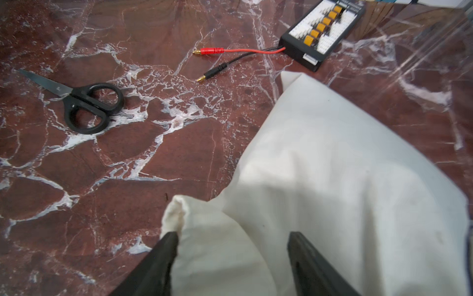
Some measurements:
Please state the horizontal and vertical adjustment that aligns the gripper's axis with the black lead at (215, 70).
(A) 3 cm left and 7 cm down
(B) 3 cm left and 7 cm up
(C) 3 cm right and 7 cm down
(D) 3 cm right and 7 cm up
(B)

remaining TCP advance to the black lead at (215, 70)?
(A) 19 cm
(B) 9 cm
(A)

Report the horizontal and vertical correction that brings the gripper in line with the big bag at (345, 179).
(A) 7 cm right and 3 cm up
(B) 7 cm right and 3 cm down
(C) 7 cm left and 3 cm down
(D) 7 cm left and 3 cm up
(A)

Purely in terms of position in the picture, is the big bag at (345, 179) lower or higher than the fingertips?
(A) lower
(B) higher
(B)

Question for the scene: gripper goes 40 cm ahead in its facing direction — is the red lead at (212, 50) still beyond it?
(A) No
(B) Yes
(A)

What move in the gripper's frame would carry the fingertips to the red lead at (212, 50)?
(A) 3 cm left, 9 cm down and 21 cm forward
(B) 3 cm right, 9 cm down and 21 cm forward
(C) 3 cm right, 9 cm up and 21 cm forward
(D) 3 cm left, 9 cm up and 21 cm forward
(D)

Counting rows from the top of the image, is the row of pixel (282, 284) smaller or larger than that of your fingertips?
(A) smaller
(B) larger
(B)

